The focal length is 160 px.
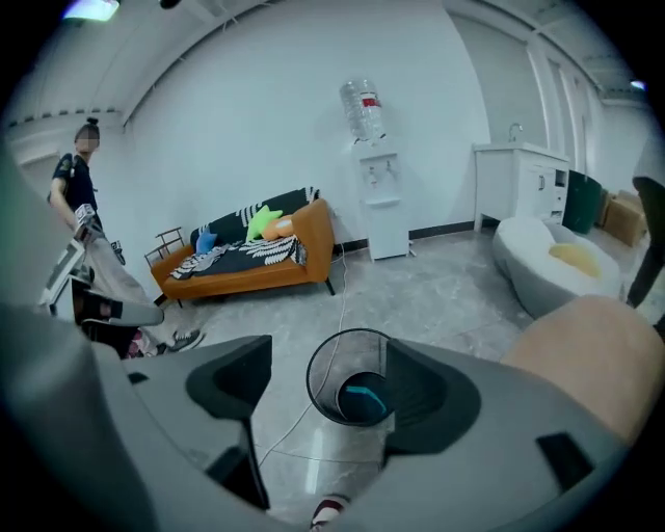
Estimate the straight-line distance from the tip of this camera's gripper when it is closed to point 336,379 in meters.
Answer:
0.563

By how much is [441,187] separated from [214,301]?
223.1 centimetres

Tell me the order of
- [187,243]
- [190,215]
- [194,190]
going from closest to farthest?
1. [194,190]
2. [190,215]
3. [187,243]

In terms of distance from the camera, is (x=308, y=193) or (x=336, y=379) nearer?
(x=336, y=379)

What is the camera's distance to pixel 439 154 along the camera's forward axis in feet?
3.153

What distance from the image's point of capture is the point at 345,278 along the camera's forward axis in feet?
3.548

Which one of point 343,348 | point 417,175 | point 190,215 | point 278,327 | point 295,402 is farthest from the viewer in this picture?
point 190,215

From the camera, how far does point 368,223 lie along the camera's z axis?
104.7cm

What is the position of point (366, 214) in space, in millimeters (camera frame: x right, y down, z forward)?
(245, -328, 1020)

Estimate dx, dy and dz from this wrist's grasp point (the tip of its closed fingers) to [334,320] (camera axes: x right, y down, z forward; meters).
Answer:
(0.028, 0.244, 0.674)

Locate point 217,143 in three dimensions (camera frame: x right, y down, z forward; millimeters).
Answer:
(-1018, -1082, 1032)

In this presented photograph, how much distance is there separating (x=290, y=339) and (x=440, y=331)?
0.696 m

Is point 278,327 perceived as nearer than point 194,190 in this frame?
Yes

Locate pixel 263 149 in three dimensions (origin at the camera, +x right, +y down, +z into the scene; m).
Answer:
(-0.546, -0.937, 1.066)

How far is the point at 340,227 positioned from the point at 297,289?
65.0 cm

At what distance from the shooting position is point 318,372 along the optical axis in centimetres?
55.2

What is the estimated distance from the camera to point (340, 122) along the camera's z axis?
36.78 inches

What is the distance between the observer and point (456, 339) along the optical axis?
501 millimetres

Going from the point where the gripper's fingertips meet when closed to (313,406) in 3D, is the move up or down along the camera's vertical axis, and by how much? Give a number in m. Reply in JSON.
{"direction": "down", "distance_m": 0.454}

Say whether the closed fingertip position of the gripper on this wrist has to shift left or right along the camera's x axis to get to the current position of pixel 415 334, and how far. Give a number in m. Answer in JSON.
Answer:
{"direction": "right", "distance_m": 0.372}

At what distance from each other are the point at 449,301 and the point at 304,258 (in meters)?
0.764

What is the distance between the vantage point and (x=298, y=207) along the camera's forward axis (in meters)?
1.192

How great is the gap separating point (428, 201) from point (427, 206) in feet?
0.150

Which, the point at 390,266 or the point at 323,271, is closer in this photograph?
the point at 323,271

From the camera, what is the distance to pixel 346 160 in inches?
42.55

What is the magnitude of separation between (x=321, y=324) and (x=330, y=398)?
0.363 m

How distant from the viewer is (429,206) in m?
1.187
